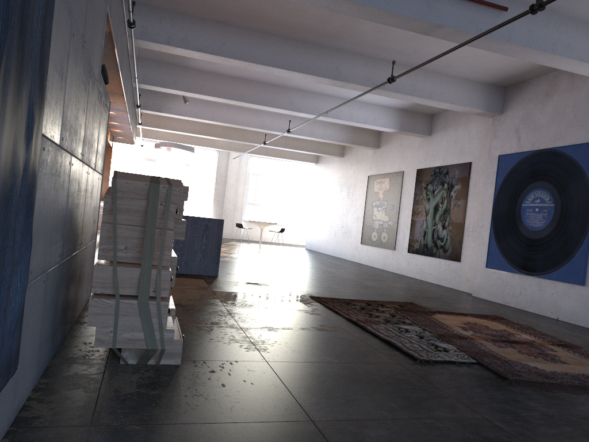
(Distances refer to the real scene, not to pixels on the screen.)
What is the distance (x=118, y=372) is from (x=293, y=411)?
1170 millimetres

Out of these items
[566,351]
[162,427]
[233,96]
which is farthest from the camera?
[233,96]

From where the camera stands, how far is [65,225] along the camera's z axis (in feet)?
10.8

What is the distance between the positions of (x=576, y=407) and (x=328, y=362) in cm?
176

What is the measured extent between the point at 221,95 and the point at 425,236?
18.6 feet

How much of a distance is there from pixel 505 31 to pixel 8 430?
6.21m

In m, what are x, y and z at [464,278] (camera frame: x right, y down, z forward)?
(3.06, 0.95, 10.52)

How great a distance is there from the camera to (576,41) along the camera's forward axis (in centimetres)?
643

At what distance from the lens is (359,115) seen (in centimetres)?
1175

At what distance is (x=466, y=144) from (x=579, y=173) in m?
3.46

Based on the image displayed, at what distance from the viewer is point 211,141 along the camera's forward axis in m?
19.2

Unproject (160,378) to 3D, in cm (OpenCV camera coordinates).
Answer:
(-97, 91, 316)

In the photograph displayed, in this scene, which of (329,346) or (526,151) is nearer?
(329,346)

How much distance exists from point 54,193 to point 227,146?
16963 millimetres

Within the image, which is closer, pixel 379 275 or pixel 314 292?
pixel 314 292

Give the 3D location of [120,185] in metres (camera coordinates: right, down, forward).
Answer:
(-1.30, -0.31, 3.39)

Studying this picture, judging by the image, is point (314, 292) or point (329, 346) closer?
point (329, 346)

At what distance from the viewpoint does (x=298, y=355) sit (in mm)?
4044

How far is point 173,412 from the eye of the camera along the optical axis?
2652 millimetres

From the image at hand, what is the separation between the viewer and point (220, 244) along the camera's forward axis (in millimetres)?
8582

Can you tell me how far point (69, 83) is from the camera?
114 inches

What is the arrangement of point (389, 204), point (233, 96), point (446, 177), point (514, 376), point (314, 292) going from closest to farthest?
point (514, 376) → point (314, 292) → point (233, 96) → point (446, 177) → point (389, 204)

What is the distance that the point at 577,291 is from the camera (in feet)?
24.6
